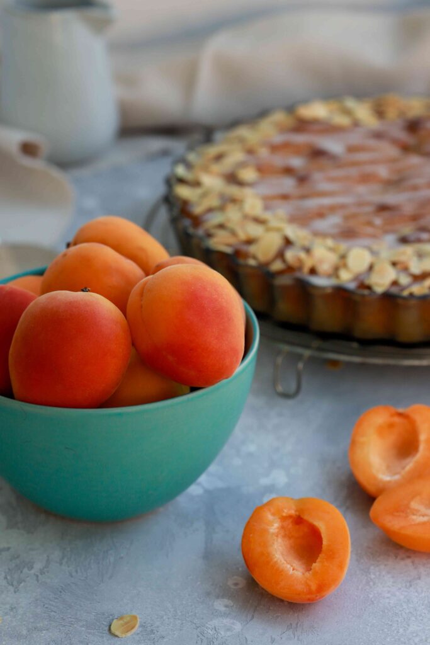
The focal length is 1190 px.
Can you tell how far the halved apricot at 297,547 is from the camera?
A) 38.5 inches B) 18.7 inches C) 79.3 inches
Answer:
B)
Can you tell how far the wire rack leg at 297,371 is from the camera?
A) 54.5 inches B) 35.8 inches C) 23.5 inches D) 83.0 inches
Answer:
C)
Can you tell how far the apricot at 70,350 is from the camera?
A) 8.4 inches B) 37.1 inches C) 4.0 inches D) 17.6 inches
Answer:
D)
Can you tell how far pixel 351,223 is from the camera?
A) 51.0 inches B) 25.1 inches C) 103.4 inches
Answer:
B)
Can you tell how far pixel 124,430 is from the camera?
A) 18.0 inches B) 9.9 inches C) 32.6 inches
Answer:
A)
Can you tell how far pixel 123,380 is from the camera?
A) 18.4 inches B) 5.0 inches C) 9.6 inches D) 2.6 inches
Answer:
A)
